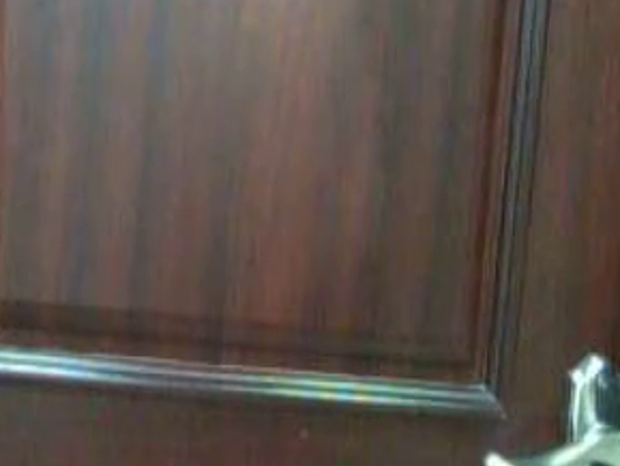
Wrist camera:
Depth estimate for the point at [434, 443], please. Measure in inches. Answer: 21.1in.
Less than 50in from the camera: is that where the door at [247, 147] is? Answer: Yes.
What's the z-distance of the point at [363, 346] from the camera in inches? Answer: 20.8in.
